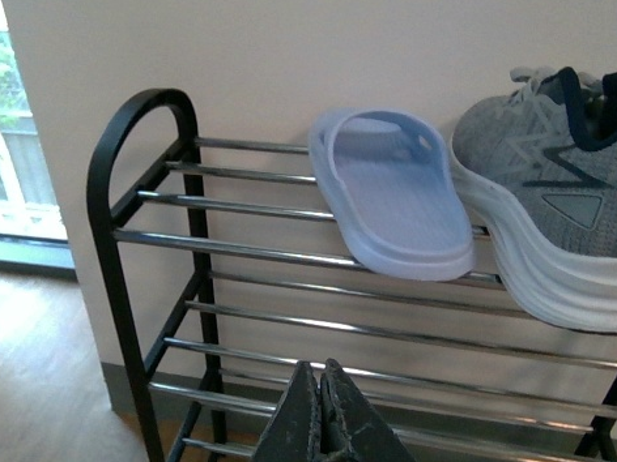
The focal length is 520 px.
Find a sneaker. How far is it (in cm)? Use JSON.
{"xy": [573, 169], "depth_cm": 26.6}
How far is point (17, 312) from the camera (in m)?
1.120
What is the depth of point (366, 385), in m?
0.701
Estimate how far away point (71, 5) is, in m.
0.485
